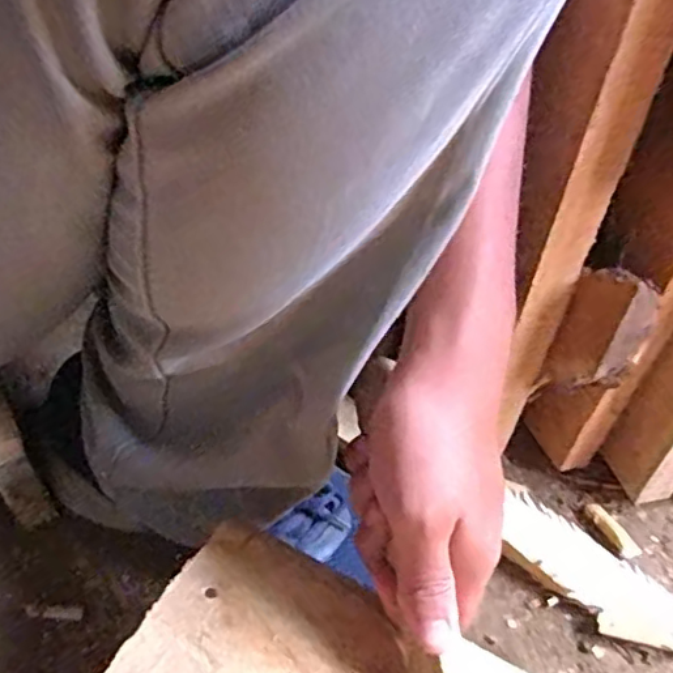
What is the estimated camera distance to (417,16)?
0.168 metres

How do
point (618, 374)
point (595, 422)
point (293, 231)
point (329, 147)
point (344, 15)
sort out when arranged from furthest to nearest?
1. point (595, 422)
2. point (618, 374)
3. point (293, 231)
4. point (329, 147)
5. point (344, 15)

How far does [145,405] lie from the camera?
14.89 inches

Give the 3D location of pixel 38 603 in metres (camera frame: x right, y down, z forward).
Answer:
(-0.189, 0.169, 0.462)

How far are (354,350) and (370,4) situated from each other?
15.4 centimetres

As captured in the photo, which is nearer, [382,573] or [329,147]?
[329,147]

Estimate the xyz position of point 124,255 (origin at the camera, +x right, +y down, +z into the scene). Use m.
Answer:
(-0.072, -0.027, 0.261)

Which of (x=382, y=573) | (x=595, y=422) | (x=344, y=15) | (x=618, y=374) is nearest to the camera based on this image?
(x=344, y=15)

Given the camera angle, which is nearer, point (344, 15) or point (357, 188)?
point (344, 15)

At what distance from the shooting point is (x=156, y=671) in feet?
1.016

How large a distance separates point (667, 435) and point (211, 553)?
0.307 metres

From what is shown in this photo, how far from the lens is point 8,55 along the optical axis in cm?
18.2

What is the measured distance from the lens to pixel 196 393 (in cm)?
35.5

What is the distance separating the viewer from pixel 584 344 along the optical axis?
1.412 feet

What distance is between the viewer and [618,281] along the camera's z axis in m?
0.409

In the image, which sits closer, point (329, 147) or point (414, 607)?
point (329, 147)

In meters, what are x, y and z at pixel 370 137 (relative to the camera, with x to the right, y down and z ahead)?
(0.009, -0.049, 0.191)

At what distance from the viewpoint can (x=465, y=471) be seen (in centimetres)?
28.6

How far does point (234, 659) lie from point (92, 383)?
169 mm

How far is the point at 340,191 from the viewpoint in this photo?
0.204 meters

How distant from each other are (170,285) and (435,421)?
0.110 meters

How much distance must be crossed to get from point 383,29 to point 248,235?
0.073 m

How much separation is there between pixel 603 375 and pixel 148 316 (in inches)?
10.72
